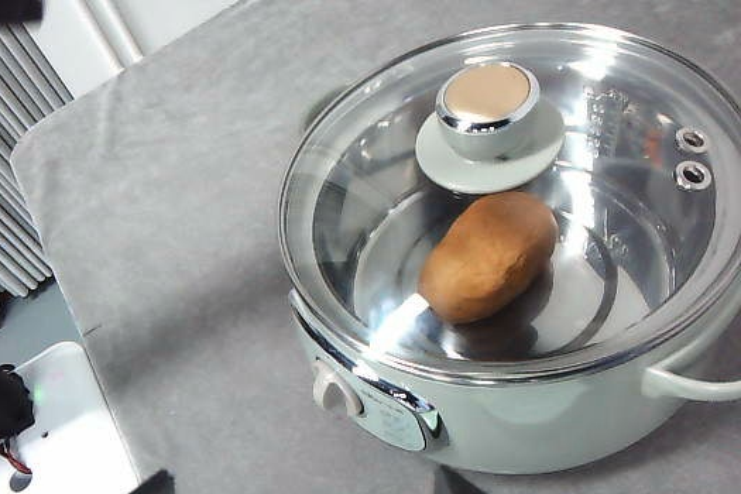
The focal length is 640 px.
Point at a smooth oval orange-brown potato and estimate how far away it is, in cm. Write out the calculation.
Pixel: (497, 246)
Endpoints: (434, 311), (542, 202)
Span in pixels = √((542 − 434)² + (311 − 202)²) = 153 px
Physical span ≈ 8.8 cm
Depth = focal length × physical span ÷ span in pixels = 640 × 8.8 ÷ 153 = 36.8 cm
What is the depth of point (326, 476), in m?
0.425
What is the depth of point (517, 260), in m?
0.360
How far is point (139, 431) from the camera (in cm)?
48.5
